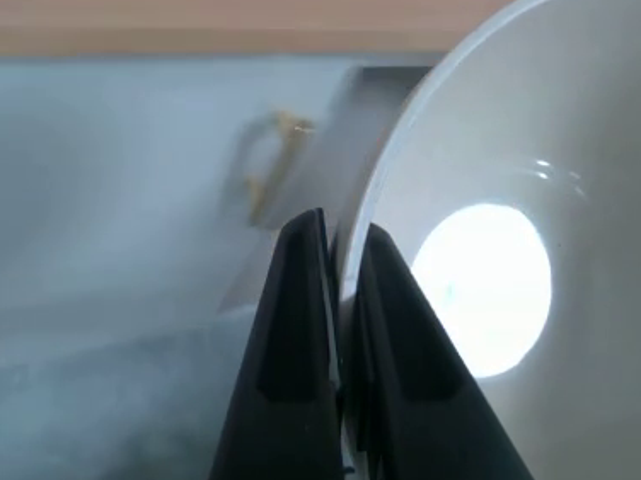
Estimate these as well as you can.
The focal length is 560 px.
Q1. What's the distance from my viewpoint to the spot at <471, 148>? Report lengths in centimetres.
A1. approximately 15.2 centimetres

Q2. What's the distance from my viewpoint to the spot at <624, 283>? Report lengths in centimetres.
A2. approximately 17.2 centimetres

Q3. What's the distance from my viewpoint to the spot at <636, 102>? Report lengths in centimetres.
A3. approximately 15.3 centimetres

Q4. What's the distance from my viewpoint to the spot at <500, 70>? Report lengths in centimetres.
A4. approximately 13.4 centimetres

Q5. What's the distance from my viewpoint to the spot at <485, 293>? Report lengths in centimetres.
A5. approximately 16.8 centimetres

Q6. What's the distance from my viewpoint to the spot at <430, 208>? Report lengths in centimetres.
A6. approximately 15.5 centimetres

